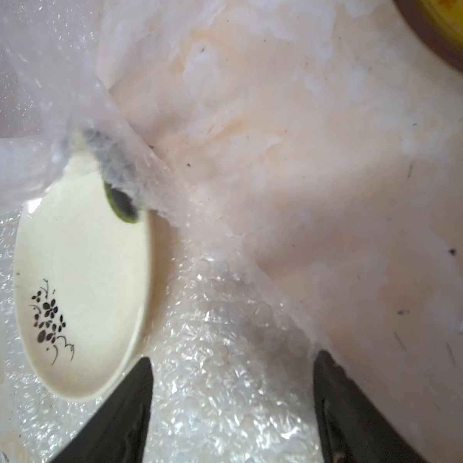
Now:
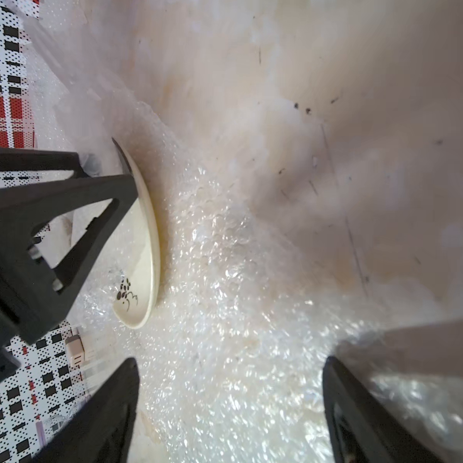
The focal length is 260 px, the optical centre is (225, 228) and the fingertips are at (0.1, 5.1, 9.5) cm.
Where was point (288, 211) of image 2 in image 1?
[399, 362]
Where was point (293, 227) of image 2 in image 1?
[400, 384]
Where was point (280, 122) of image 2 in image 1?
[421, 257]
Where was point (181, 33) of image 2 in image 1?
[283, 79]
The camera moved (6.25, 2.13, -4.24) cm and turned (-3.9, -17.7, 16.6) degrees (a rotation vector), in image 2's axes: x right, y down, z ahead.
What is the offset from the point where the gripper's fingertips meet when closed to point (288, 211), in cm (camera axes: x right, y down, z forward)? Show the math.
Same point in image 1: (399, 362)
Lens distortion: small
Corrected for the turn = (399, 362) rotated by (3.9, 17.7, -16.6) degrees = (587, 297)
Disparity in x = 587 - 288 = 299 px
Pixels from centre = 587 - 225 = 362 px
Depth = (focal length * move right - pixels from centre * move ahead) / disparity = (260 * 6.25 - 362 * (-4.24)) / 299 = (1625 - (-1534.88)) / 299 = 3159.88 / 299 = 10.6 cm
Right of the camera = (x - centre x) * depth / focal length = (288 - 225) * 10.6 / 260 = 2.6 cm
Down from the camera = (y - centre y) * depth / focal length = (211 - 228) * 10.6 / 260 = -0.7 cm
From the fingertips = (right, down, depth) - fingertips = (2.6, -0.7, 10.6) - (0.1, 5.1, 9.5) = (2.5, -5.8, 1.1) cm
Between the fingers? no
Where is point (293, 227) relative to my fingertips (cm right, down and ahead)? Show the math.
Same point in image 1: (400, 384)
Lens distortion: small
Corrected for the turn = (400, 384) rotated by (3.9, 17.7, -16.6) degrees = (596, 325)
Disparity in x = 596 - 293 = 303 px
Pixels from centre = 596 - 225 = 371 px
Depth = (focal length * move right - pixels from centre * move ahead) / disparity = (260 * 6.25 - 371 * (-4.24)) / 303 = (1625 - (-1573.04)) / 303 = 3198.04 / 303 = 10.6 cm
Right of the camera = (x - centre x) * depth / focal length = (293 - 225) * 10.6 / 260 = 2.8 cm
Down from the camera = (y - centre y) * depth / focal length = (227 - 228) * 10.6 / 260 = 0.0 cm
From the fingertips = (right, down, depth) - fingertips = (2.8, 0.0, 10.6) - (0.1, 5.1, 9.5) = (2.7, -5.1, 1.1) cm
Between the fingers? no
